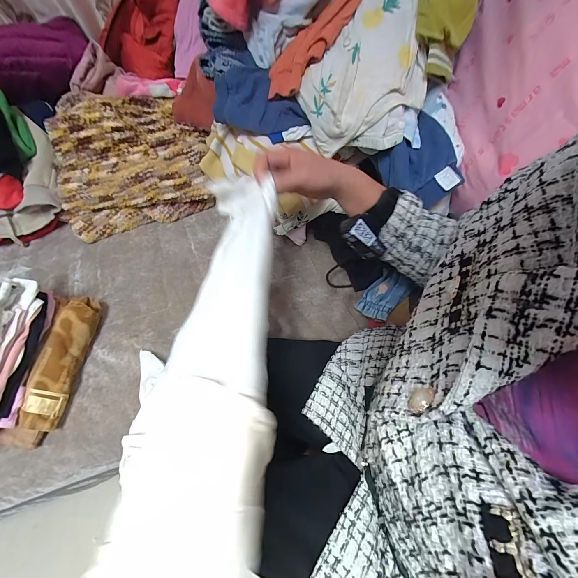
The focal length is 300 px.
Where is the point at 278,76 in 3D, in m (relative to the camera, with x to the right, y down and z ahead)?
(-0.018, -0.365, 0.513)

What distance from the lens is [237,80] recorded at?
515 mm

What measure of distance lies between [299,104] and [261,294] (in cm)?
38.4

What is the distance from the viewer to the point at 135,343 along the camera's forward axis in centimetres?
57.2

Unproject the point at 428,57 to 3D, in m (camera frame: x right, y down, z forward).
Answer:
(0.205, -0.339, 0.438)

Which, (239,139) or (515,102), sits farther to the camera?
(239,139)

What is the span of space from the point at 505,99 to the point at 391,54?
181 millimetres

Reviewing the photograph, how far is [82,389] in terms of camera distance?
549mm

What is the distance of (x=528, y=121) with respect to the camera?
1.278 ft

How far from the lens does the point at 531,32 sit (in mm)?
383

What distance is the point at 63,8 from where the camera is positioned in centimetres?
79.5

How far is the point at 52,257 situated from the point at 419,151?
32.05 inches

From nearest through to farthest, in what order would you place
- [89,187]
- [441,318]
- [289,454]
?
[441,318], [289,454], [89,187]

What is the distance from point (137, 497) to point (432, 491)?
0.826 feet

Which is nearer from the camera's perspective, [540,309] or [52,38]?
[540,309]

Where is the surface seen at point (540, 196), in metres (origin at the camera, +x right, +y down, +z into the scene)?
(0.171, -0.063, 0.203)

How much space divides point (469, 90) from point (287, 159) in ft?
1.155

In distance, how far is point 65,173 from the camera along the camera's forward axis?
66.7cm

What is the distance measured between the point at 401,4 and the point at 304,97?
0.179 m

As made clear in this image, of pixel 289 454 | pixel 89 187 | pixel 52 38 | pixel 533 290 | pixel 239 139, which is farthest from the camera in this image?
pixel 52 38

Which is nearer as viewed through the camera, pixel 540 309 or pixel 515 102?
pixel 540 309

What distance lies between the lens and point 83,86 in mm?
699

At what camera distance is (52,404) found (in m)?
0.504
